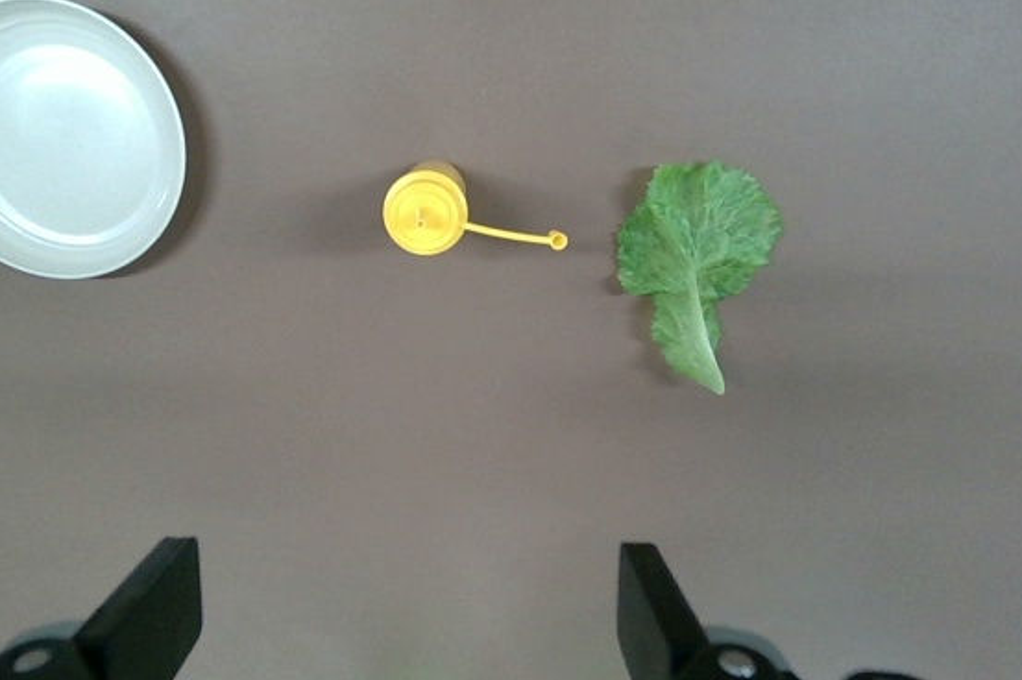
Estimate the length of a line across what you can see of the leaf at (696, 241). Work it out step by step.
Physical size ≈ 13.8 cm
Endpoints: (660, 342), (724, 167)
Size in the image = sqrt((724 - 660)^2 + (342 - 167)^2) = 186 px
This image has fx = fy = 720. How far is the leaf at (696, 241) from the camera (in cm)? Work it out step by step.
Depth = focal length * physical size / size in the image = 720 * 13.8 / 186 = 53.4 cm
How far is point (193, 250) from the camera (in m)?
0.553
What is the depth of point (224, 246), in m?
0.552
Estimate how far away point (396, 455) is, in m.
0.596
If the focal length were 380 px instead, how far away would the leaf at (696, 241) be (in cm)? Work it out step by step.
Depth = focal length * physical size / size in the image = 380 * 13.8 / 186 = 28.2 cm
